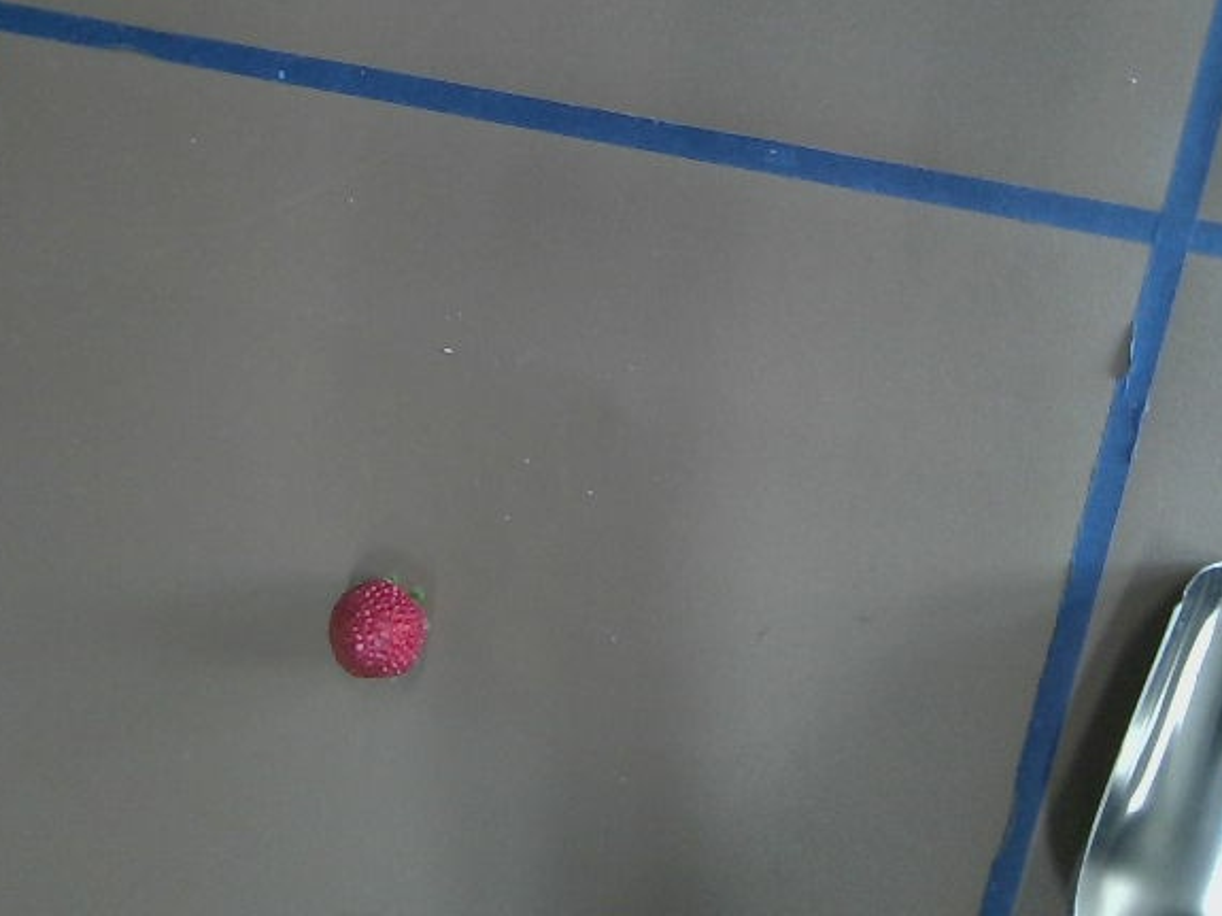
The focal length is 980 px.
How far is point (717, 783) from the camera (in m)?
0.326
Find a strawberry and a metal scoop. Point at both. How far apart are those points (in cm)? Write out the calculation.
Strawberry: at (381, 630), depth ≈ 31.1 cm
Metal scoop: at (1182, 747), depth ≈ 29.2 cm
Gap across the image ≈ 24.5 cm
Depth gap = 31.1 - 29.2 = 1.9 cm
Straight-line distance = √(gap across the image² + depth gap²) = √(24.5² + 1.9²) = 24.6 cm
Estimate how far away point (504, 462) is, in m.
0.327
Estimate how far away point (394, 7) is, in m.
0.319
